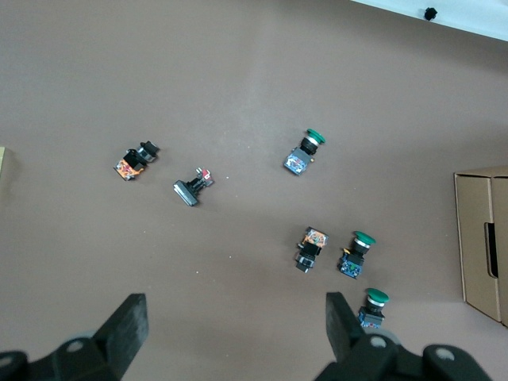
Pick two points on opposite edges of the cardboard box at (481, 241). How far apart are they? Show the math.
Real span ~ 24.3 cm
Edge pixels: (481, 169), (481, 310)
Span in pixels = 310 - 169 = 141 px
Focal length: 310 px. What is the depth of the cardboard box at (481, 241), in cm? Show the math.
Depth = focal length * real span / span in pixels = 310 * 24.3 / 141 = 53.4 cm
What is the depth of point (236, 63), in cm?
53.9
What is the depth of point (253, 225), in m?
0.56
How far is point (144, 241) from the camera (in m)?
0.56
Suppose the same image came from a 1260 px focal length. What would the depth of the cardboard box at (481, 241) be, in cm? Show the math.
Depth = focal length * real span / span in pixels = 1260 * 24.3 / 141 = 217.1 cm
